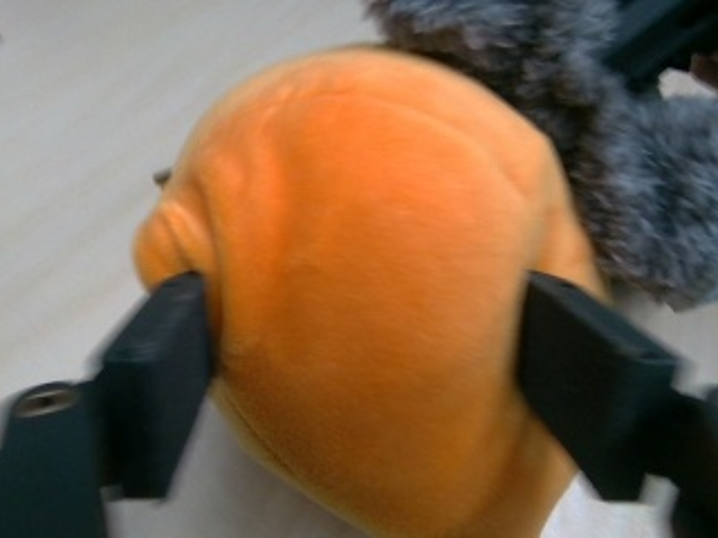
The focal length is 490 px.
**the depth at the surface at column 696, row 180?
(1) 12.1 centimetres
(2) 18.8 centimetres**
(1)

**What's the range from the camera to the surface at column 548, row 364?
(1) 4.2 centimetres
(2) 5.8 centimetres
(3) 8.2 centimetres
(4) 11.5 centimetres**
(3)

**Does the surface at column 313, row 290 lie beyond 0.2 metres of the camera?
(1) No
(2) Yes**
(1)

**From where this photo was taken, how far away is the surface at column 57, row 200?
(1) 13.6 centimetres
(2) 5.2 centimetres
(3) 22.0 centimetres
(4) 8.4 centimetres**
(3)

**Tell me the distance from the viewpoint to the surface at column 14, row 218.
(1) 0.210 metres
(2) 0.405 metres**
(1)

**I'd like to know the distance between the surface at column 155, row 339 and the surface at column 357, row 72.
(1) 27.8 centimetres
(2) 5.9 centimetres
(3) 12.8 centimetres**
(2)

